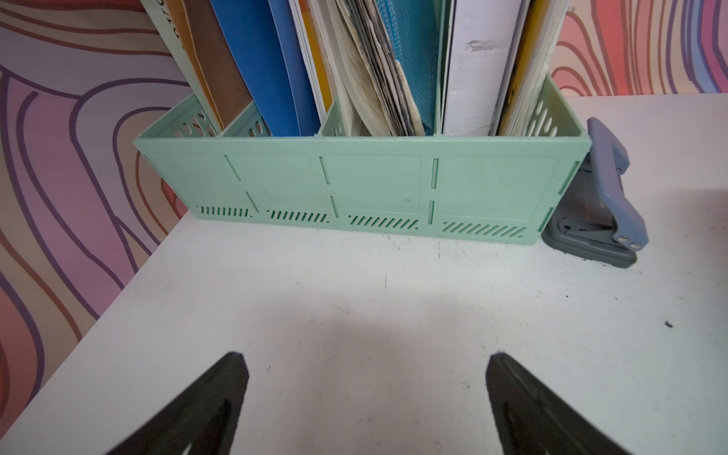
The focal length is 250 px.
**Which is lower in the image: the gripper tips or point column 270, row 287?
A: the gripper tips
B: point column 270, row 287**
A: the gripper tips

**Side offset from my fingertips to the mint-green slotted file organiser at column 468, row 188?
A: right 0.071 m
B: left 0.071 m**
A: right 0.071 m

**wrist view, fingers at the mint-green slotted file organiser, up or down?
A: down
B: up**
B: up

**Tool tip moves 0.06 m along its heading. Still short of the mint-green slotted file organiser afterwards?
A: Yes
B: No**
A: Yes

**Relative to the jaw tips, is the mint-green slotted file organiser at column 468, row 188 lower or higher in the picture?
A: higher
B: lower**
A: higher

